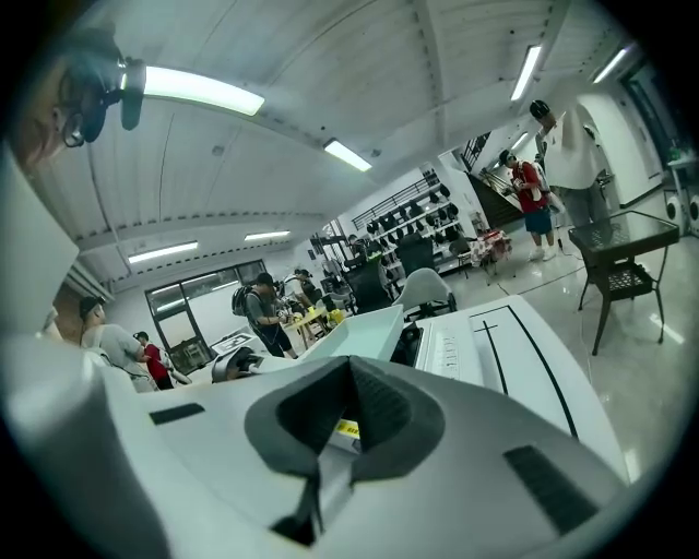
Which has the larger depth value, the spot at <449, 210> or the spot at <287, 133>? spot at <449, 210>
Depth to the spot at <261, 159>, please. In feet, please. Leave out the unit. 5.8
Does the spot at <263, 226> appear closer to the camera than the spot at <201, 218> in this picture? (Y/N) N
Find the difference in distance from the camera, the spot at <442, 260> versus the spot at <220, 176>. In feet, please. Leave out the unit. 5.7
